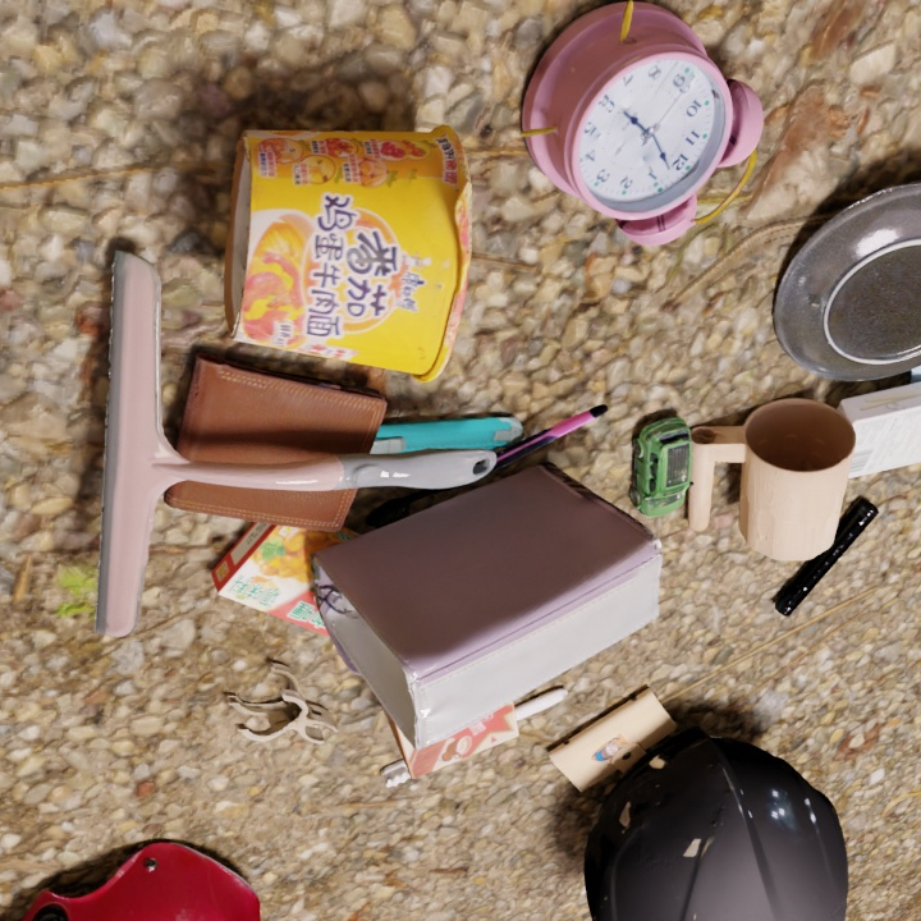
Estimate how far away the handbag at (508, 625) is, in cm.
79.7
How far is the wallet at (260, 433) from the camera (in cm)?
73.9
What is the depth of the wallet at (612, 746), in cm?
112.0
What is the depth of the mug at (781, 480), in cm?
92.3
